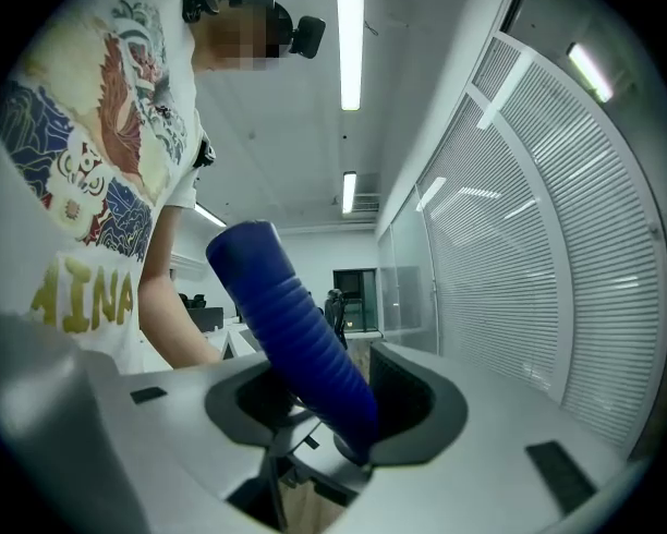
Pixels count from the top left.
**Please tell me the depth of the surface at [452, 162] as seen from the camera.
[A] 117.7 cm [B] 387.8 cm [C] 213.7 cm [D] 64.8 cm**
A

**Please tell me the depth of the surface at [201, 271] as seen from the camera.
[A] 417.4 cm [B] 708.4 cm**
A

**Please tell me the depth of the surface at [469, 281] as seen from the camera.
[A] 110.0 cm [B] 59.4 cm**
A

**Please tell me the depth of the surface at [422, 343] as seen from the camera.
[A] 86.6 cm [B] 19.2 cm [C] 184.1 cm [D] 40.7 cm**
C

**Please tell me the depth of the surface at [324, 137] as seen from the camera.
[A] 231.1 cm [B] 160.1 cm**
A

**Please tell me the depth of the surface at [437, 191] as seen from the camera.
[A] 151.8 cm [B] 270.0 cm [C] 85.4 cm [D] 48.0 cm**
A

